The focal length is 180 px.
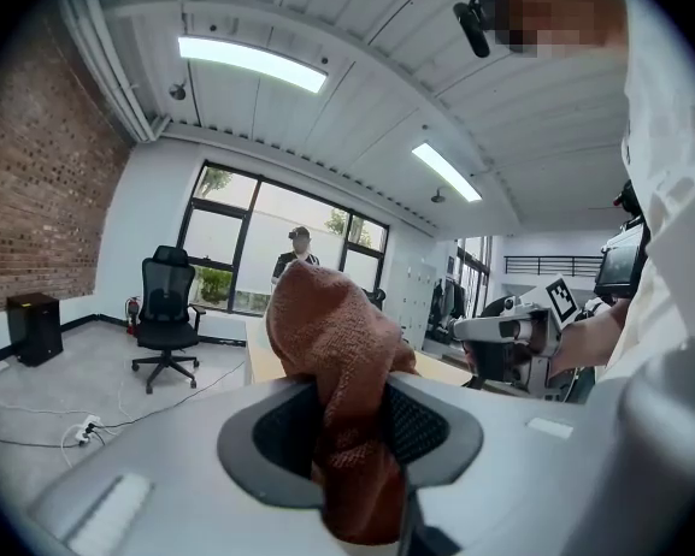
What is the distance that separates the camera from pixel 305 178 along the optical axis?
2633 mm

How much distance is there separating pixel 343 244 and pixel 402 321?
175.8 centimetres

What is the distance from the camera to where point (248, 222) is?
2498 millimetres

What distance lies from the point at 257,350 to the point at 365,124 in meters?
2.327

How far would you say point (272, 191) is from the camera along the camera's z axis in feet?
8.794

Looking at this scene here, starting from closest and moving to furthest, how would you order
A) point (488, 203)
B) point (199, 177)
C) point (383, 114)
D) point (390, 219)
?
1. point (383, 114)
2. point (199, 177)
3. point (488, 203)
4. point (390, 219)

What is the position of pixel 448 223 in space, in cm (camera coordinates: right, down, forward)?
(225.1, -122.9, 366.7)

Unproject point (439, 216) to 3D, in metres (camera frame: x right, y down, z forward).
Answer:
(1.906, -1.300, 3.459)

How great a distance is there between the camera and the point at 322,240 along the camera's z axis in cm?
315.8

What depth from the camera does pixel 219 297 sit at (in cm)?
237.7

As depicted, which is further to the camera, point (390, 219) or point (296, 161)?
point (390, 219)

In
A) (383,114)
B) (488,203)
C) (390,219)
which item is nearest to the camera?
(383,114)

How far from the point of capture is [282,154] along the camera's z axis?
7.546ft

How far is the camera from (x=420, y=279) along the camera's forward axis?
3.287m

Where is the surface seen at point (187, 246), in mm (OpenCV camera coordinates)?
(-2285, -465, 2084)

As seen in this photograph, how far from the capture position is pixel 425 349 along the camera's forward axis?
3.664 meters

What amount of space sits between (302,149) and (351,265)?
211.2 cm

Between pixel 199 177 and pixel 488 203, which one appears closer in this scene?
pixel 199 177

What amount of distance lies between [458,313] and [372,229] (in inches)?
113.54

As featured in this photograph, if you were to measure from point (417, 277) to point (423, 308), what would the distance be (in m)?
0.657

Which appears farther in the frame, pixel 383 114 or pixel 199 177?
pixel 199 177

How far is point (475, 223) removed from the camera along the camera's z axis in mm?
3225

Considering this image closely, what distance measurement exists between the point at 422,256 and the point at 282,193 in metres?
3.129
